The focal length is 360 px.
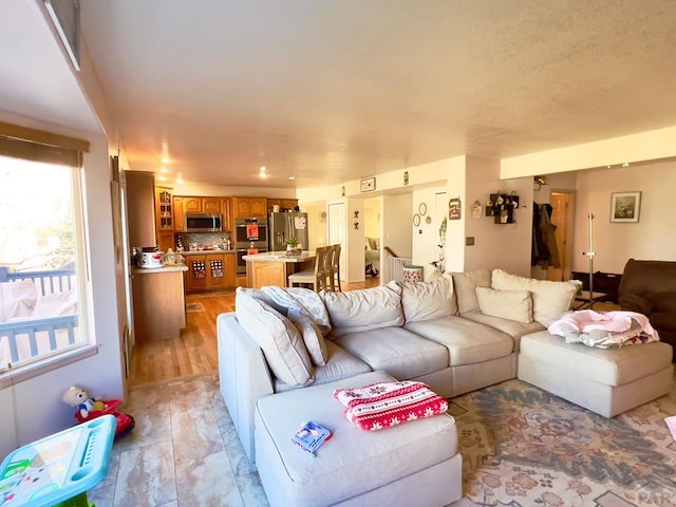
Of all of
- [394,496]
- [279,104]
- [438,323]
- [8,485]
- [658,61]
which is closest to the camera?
[8,485]

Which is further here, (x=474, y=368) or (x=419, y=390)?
(x=474, y=368)

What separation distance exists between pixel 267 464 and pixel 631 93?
3225 millimetres

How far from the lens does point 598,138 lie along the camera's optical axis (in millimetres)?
3754

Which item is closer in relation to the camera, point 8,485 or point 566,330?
point 8,485

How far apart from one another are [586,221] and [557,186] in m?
0.95

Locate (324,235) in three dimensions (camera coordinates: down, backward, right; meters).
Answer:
(-0.49, -9.49, -0.35)

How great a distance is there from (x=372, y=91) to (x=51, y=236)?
237 cm

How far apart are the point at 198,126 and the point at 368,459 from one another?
2984 mm

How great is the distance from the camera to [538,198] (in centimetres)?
569

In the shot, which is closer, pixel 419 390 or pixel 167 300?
pixel 419 390

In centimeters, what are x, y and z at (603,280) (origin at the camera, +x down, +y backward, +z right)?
(47, -621, 463)

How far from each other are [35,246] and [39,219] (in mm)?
183

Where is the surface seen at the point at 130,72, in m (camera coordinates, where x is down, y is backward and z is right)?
(-1.06, -2.08, -1.21)

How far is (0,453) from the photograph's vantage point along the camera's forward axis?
204cm

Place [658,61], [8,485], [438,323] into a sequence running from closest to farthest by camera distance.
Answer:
1. [8,485]
2. [658,61]
3. [438,323]

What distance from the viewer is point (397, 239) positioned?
783 cm

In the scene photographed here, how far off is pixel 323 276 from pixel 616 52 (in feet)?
14.2

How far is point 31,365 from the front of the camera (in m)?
2.21

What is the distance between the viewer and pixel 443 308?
357cm

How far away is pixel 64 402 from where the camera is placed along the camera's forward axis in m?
2.35

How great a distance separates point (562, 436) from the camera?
2.33 meters

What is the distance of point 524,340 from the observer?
3.08 m
